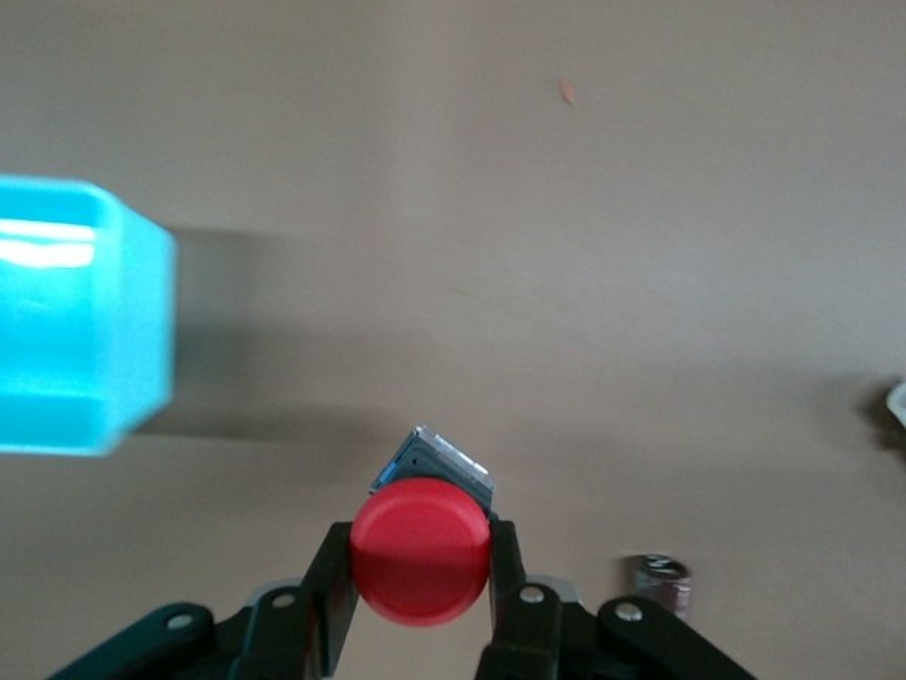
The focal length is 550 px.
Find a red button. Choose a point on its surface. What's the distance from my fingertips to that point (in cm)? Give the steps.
Where the fingertips would meet: at (423, 553), depth ~ 16.4 cm
Red button: at (419, 541), depth ~ 14.0 cm
Forward = object depth - fingertip depth = 14.0 - 16.4 = -2.4 cm
Right of the fingertips ~ 0.1 cm
Down from the fingertips ~ -1.2 cm
Total distance = sqrt(forward**2 + right**2 + down**2) = sqrt((-2.4)**2 + 0.1**2 + (-1.2)**2) = 2.7 cm
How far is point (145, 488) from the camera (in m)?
0.292
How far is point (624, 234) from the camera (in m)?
0.304
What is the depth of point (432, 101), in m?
0.290
